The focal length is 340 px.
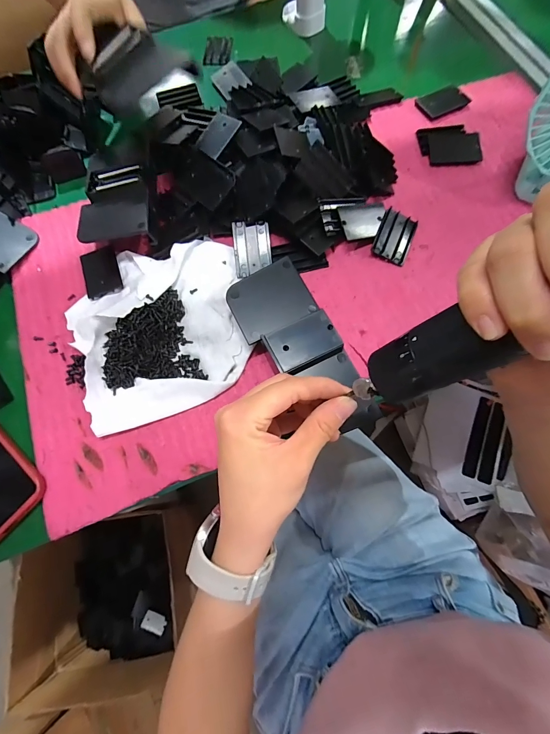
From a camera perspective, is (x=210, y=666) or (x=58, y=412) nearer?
(x=210, y=666)

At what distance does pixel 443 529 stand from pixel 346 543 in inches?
5.09

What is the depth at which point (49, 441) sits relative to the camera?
0.980ft

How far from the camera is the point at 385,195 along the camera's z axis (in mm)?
367

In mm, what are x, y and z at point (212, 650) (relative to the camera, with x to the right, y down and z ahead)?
(-43, 195, 234)

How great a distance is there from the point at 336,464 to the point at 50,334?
35.9 cm

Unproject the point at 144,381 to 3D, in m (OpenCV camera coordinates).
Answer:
(-0.116, 0.013, 0.303)

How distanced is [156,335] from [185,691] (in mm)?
272

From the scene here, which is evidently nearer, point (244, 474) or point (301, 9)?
point (244, 474)

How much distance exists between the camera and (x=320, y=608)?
15.88 inches

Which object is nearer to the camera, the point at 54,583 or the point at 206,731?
the point at 206,731

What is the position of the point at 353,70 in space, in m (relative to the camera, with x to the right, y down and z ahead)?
(0.102, -0.386, 0.445)

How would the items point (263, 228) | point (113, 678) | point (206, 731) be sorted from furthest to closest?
point (113, 678)
point (263, 228)
point (206, 731)

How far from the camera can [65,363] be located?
0.320 m

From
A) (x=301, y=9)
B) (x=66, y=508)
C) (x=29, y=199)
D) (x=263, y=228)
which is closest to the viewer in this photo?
(x=66, y=508)

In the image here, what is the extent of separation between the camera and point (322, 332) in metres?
0.287

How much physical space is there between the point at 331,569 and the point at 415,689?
176 millimetres

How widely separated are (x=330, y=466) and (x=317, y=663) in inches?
7.96

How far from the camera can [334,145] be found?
35.0 centimetres

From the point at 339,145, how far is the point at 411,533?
0.453 m

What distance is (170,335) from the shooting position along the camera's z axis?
12.60 inches

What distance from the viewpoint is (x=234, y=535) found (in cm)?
21.1

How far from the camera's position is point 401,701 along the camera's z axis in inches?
9.52
